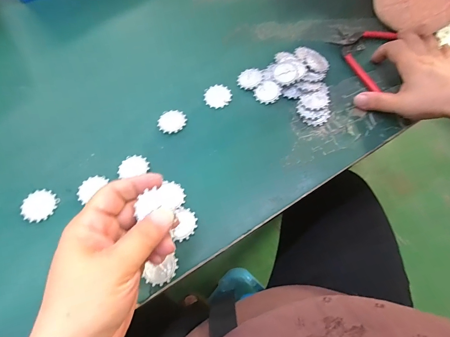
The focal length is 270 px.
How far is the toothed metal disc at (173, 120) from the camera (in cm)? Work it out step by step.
Endpoints: (157, 121), (186, 121)
True size ≈ 3.6 cm
Size in pixels = 186 − 157 = 29 px
Depth = focal length × true size ÷ size in pixels = 270 × 3.6 ÷ 29 = 33.5 cm
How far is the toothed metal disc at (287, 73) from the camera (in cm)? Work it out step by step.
Endpoints: (273, 73), (298, 73)
True size ≈ 3.2 cm
Size in pixels = 298 − 273 = 25 px
Depth = focal length × true size ÷ size in pixels = 270 × 3.2 ÷ 25 = 34.6 cm
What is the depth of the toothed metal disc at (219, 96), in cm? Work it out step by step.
Endpoints: (203, 95), (232, 95)
True size ≈ 3.7 cm
Size in pixels = 232 − 203 = 29 px
Depth = focal length × true size ÷ size in pixels = 270 × 3.7 ÷ 29 = 34.4 cm
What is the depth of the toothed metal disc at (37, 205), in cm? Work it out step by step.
Endpoints: (20, 206), (57, 206)
True size ≈ 4.0 cm
Size in pixels = 57 − 20 = 37 px
Depth = focal length × true size ÷ size in pixels = 270 × 4.0 ÷ 37 = 29.2 cm
